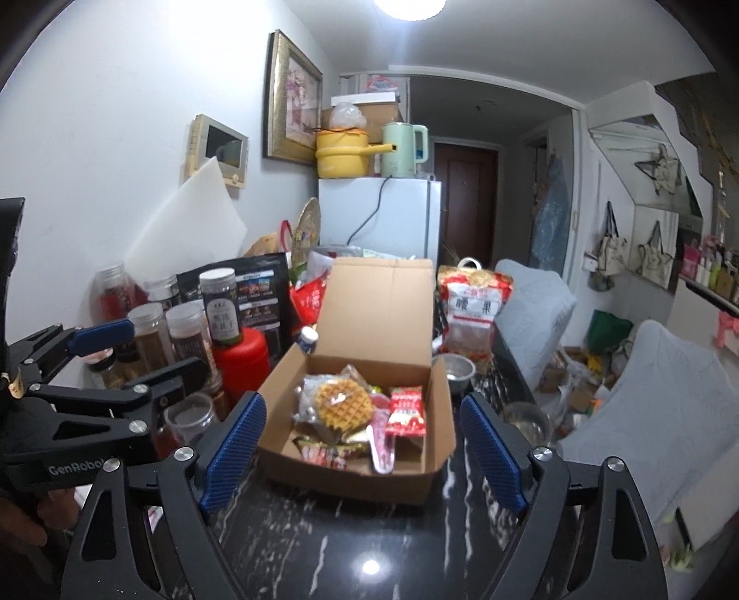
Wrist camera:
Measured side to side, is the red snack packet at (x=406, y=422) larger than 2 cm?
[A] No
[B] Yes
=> [B] Yes
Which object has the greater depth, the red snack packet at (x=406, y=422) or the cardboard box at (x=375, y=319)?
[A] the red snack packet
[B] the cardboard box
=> [B] the cardboard box
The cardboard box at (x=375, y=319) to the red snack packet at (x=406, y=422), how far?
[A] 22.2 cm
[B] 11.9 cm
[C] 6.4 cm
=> [A] 22.2 cm
